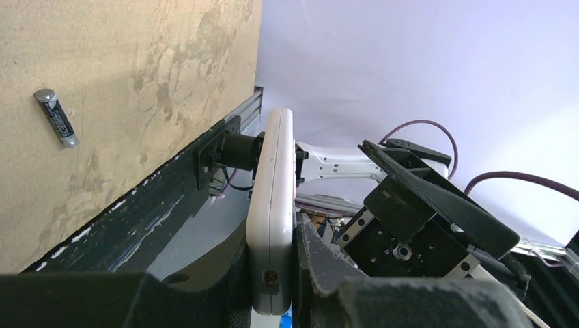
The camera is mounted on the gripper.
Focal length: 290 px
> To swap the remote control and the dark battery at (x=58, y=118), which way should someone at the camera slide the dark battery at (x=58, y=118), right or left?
right
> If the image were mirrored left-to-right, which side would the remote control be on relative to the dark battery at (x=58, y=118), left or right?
left
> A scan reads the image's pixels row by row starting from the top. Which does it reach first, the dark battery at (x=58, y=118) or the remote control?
the dark battery
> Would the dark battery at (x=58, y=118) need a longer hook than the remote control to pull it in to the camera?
yes
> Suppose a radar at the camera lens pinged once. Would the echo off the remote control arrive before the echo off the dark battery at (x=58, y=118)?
yes
